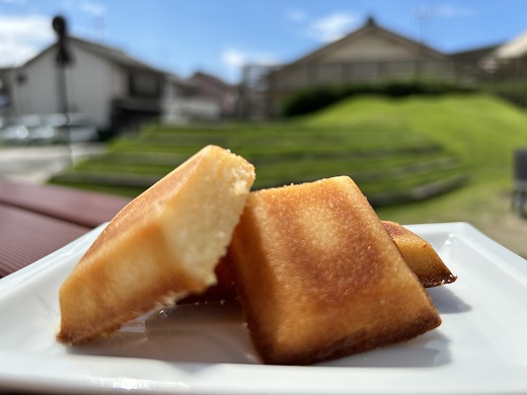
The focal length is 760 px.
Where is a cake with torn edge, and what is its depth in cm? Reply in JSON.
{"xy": [158, 245], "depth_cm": 18.6}
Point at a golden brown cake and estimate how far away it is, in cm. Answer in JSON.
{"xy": [321, 275], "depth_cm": 19.0}
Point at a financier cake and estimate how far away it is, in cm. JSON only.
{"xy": [399, 237], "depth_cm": 20.5}
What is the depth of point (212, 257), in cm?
18.7
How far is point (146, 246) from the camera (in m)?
0.186
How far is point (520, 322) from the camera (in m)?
0.193
